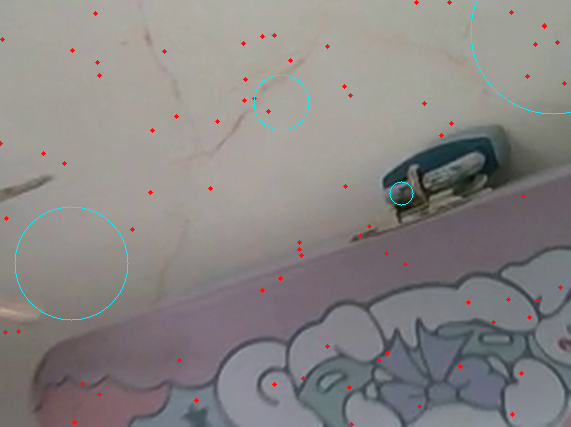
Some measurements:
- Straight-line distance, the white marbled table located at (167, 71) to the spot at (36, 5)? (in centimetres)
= 4.6
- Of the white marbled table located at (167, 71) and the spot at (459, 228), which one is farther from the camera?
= white marbled table located at (167, 71)
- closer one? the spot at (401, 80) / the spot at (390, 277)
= spot at (390, 277)
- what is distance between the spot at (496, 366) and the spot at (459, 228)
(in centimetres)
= 2.3
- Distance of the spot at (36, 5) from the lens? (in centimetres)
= 24.9
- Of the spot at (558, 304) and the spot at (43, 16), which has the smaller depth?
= spot at (558, 304)
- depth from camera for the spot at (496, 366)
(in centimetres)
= 14.5
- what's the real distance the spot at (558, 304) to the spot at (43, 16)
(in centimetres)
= 17.1
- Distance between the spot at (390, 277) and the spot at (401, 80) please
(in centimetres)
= 8.2
